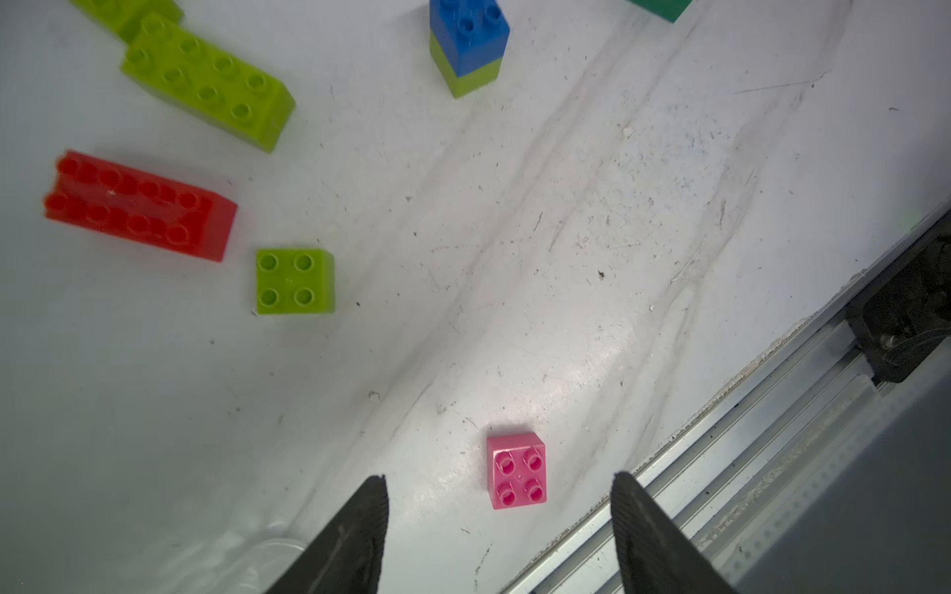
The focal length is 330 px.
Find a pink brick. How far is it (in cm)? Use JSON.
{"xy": [516, 465], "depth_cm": 19.2}
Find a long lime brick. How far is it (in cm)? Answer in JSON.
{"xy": [477, 79], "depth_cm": 19.9}
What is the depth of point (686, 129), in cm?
24.0
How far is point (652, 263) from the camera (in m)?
0.23
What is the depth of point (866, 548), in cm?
26.5
